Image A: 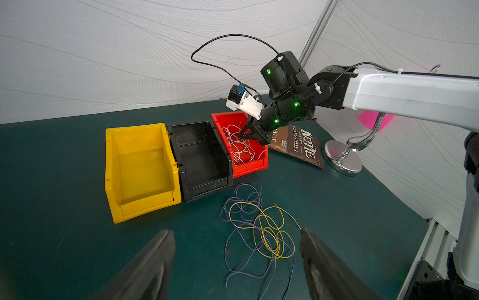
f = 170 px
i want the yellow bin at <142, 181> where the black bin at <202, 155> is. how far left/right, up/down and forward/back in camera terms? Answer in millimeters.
right: 118; up: 51; forward: 92

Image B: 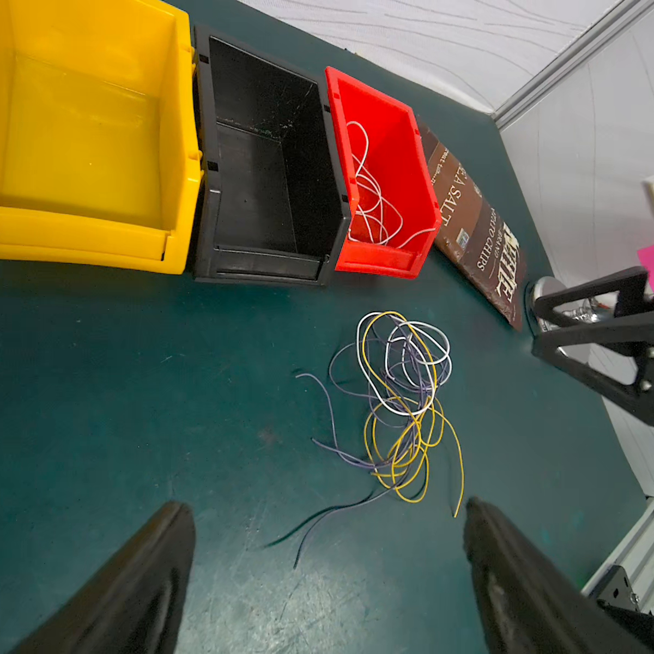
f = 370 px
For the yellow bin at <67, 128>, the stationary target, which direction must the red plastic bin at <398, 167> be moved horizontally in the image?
left

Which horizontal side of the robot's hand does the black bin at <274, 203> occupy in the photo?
left

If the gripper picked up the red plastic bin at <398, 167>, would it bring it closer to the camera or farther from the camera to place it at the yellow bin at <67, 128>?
closer

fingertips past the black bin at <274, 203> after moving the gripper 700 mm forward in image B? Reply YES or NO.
YES

